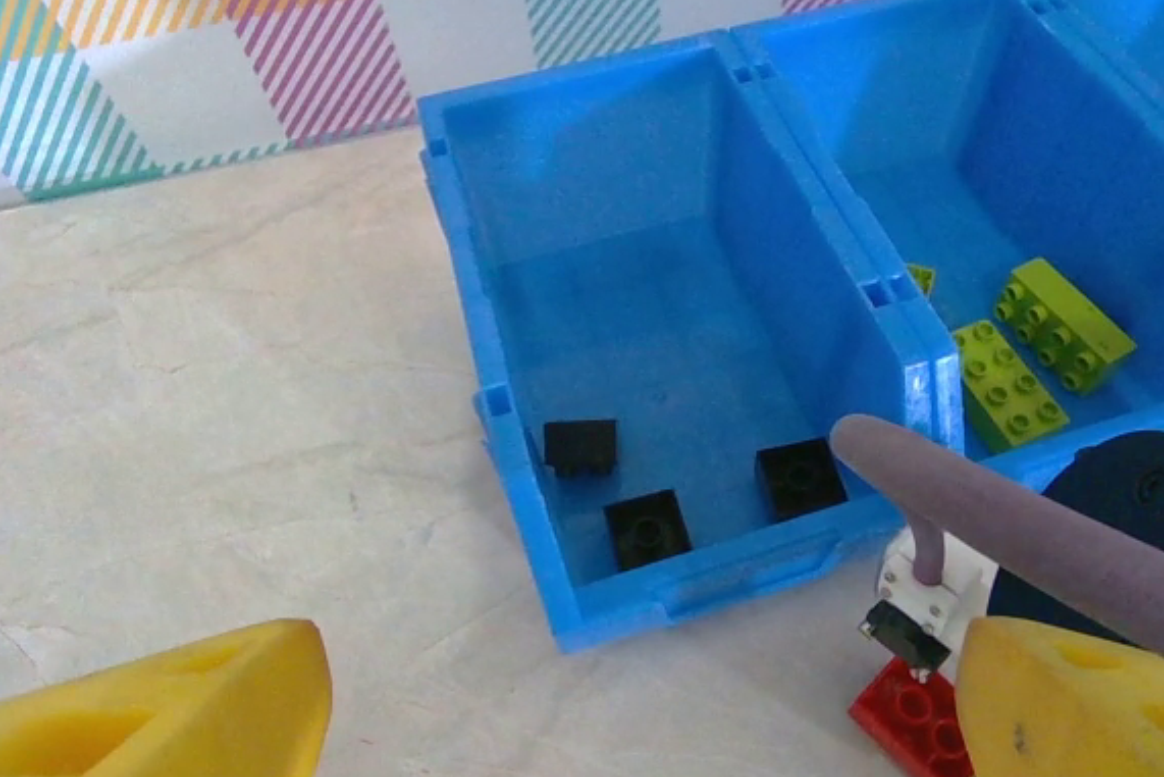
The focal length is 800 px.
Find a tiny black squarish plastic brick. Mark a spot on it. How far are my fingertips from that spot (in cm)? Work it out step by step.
Where the fingertips would meet: pixel (641, 664), depth ≈ 9.3 cm
Tiny black squarish plastic brick: pixel (649, 531), depth ≈ 33.9 cm
Ahead = object depth - fingertip depth = 33.9 - 9.3 = 24.6 cm
Right of the fingertips ≈ 0.5 cm
Down from the fingertips ≈ 3.7 cm
Distance = √(ahead² + right² + down²) = √(24.6² + 0.5² + 3.7²) = 24.9 cm
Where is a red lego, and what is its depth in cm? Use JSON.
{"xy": [906, 714], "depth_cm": 29.8}
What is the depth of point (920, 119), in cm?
45.1
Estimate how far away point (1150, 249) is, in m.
0.350
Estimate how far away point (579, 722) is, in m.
0.320
